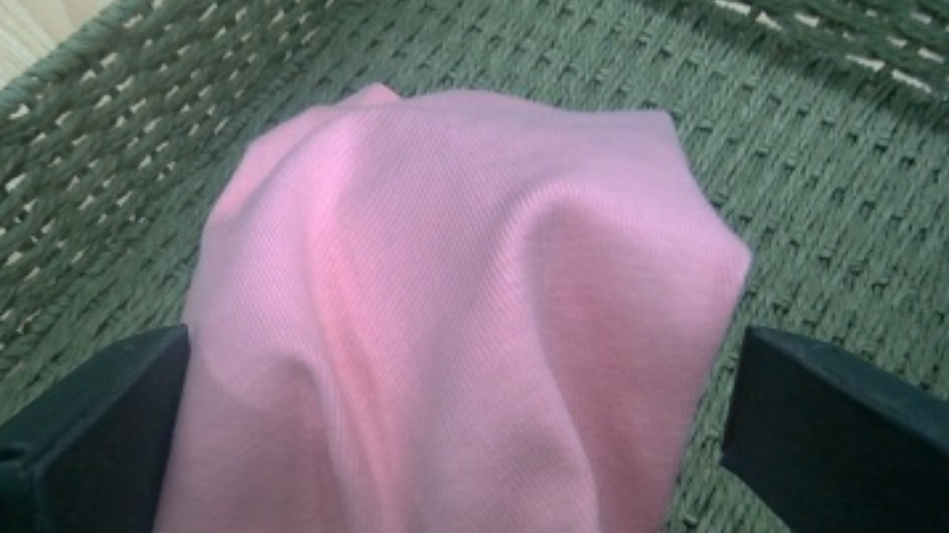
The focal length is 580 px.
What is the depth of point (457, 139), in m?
0.094
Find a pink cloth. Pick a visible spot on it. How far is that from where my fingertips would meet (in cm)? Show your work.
Where the fingertips would meet: at (455, 351), depth ~ 11.2 cm
Pink cloth: at (462, 295), depth ~ 7.7 cm
Forward = object depth - fingertip depth = 7.7 - 11.2 = -3.5 cm
Right of the fingertips ~ -0.2 cm
Down from the fingertips ~ -1.0 cm
Distance = sqrt(forward**2 + right**2 + down**2) = sqrt((-3.5)**2 + (-0.2)**2 + (-1.0)**2) = 3.6 cm
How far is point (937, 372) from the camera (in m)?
0.174
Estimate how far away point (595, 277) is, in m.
0.075
